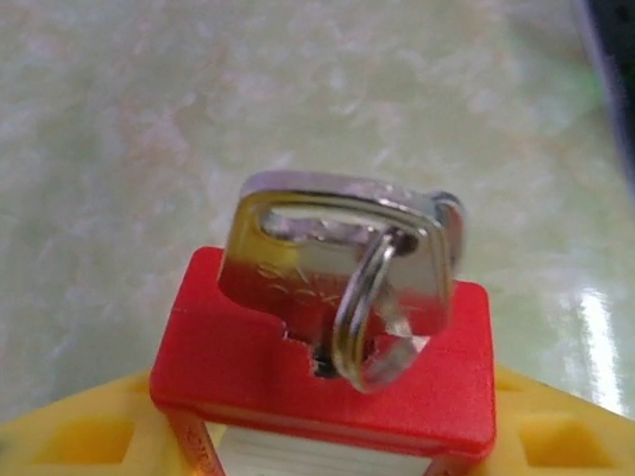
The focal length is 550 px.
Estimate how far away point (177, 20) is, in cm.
45.4
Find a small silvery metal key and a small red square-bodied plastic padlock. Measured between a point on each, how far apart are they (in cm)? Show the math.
Small silvery metal key: at (348, 257), depth ≈ 5.6 cm
Small red square-bodied plastic padlock: at (274, 429), depth ≈ 6.3 cm
Offset across the image ≈ 2.2 cm
Depth offset = 6.3 - 5.6 = 0.7 cm
Distance = √(offset across the image² + depth offset²) = √(2.2² + 0.7²) = 2.3 cm
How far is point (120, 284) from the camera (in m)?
0.34
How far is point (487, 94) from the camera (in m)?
0.38
